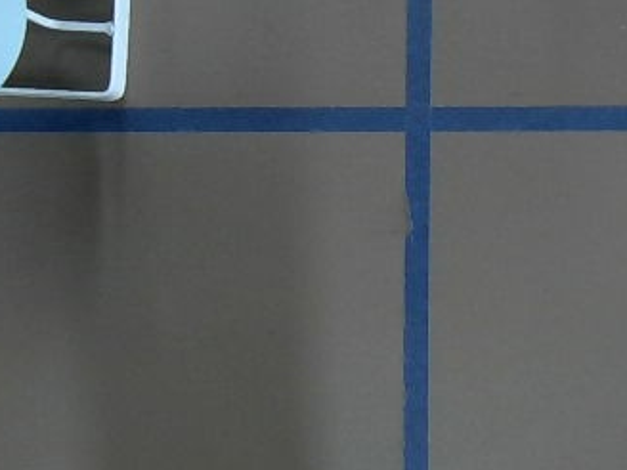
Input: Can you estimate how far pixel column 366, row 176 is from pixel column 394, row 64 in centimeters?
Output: 4.6 cm.
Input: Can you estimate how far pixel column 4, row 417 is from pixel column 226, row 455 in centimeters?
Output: 9.1 cm.
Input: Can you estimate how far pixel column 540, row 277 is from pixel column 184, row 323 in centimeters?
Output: 14.2 cm.
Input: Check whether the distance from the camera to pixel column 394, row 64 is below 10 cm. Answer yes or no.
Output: No.
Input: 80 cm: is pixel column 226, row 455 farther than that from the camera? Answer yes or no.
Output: No.
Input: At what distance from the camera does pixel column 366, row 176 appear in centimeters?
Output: 34.7 cm.
